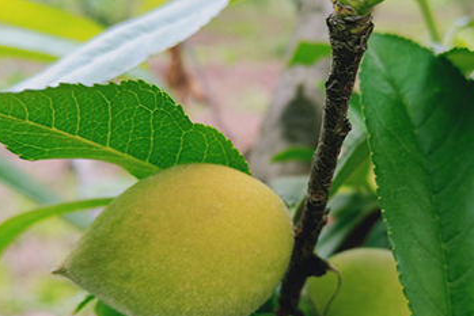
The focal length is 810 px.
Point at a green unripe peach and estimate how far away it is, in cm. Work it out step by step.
Location: (188, 248)
Endpoints: (60, 273), (291, 229)
Size in pixels = sqrt((291 - 60)^2 + (273 - 229)^2) = 235 px
Physical size: about 4.4 cm
Distance = focal length * physical size / size in pixels = 810 * 4.4 / 235 = 15.2 cm
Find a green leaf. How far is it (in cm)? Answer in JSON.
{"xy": [439, 209], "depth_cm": 17.0}
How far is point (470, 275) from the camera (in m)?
0.169
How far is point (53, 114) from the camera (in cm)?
14.2
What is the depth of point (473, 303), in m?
0.169
